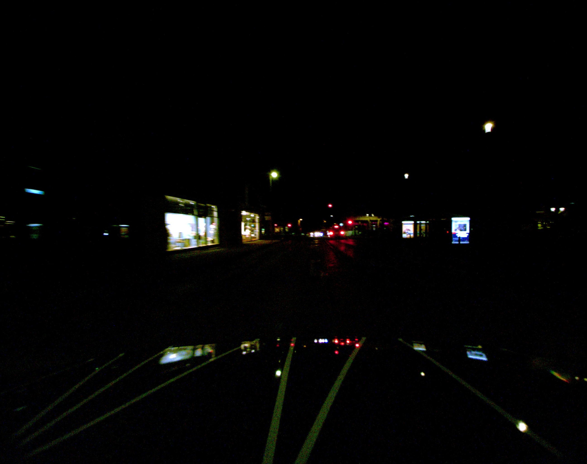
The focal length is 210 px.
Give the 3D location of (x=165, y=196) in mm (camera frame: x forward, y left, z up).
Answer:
(11604, 7267, 2101)

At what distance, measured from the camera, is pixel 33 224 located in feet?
37.4

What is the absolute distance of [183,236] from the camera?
1434cm

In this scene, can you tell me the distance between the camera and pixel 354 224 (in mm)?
45695

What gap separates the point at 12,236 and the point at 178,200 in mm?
7839

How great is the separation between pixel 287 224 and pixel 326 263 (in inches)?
1988

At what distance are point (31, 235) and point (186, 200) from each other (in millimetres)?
8058

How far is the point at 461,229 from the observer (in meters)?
14.9

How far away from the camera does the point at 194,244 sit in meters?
15.6

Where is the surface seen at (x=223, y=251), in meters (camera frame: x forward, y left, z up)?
(14.88, 5.11, -1.26)

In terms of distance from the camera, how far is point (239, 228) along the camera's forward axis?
2182 cm

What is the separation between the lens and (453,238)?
14.9 metres

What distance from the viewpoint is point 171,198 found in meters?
13.1

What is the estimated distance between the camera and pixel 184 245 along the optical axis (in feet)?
45.6

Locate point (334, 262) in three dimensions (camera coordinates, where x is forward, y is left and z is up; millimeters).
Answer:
(9988, -1936, -1385)

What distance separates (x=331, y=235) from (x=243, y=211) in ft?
43.8

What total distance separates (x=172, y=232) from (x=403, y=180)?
4790 centimetres

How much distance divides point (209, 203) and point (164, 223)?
16.2ft
